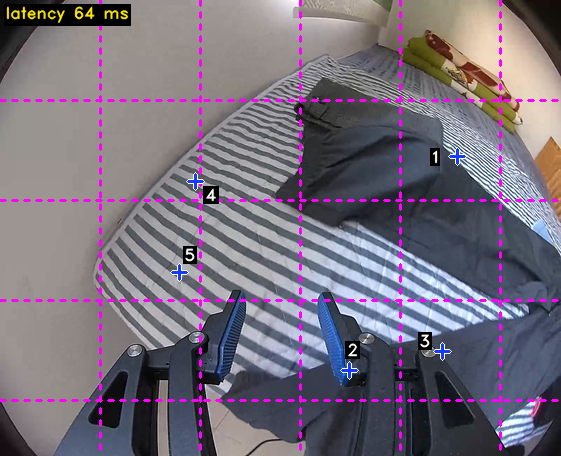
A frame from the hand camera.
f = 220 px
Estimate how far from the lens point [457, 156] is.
The depth is 35.3 cm.
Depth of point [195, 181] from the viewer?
I'd say 29.2 cm.
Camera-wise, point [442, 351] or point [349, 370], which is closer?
Point [349, 370], I think.
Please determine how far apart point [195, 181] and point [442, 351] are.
roughly 40.6 cm
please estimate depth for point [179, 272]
23.2 cm or so.
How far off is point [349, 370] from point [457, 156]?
54.6 cm
